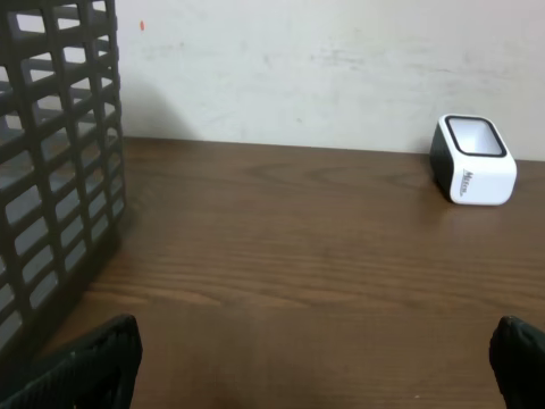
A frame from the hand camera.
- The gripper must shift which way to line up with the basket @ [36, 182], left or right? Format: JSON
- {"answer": "left"}
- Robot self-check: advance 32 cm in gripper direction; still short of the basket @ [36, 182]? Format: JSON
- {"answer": false}
